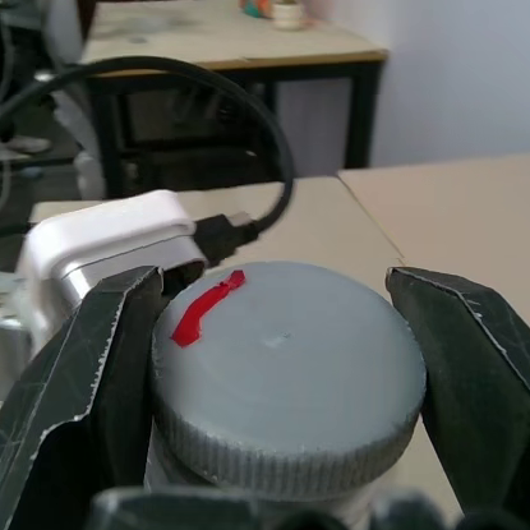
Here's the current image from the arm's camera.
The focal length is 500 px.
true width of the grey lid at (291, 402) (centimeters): 4.3
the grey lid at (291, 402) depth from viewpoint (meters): 0.074
